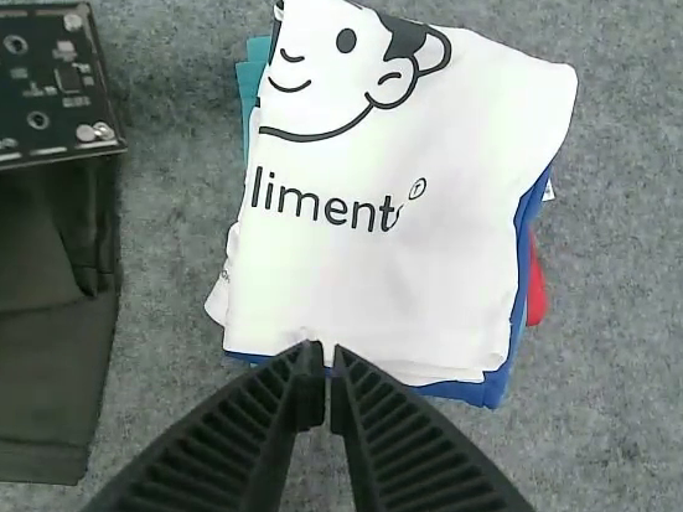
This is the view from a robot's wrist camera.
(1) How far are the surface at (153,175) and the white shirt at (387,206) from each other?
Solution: 128 mm
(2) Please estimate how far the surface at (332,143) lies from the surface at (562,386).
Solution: 200 mm
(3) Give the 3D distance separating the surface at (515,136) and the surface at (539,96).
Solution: 20 mm
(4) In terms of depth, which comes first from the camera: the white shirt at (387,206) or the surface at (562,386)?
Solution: The white shirt at (387,206)
